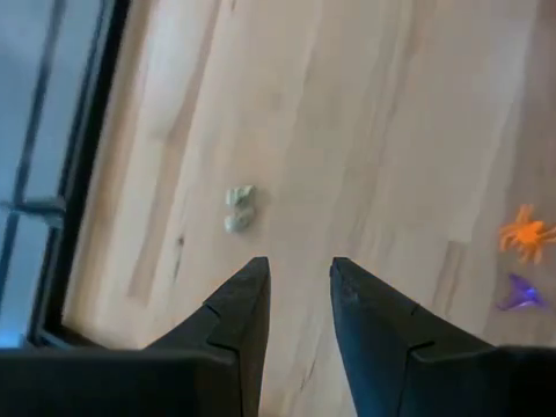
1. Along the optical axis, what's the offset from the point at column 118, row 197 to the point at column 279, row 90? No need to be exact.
about -2 inches
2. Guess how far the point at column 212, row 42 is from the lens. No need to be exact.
about 12 inches
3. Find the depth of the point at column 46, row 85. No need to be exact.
about 64 inches
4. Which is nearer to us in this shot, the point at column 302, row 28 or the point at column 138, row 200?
the point at column 302, row 28
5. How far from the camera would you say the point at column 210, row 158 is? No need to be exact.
about 12 inches
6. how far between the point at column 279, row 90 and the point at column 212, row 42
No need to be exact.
about 3 inches
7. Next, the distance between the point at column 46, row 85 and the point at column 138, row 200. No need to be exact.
about 66 inches
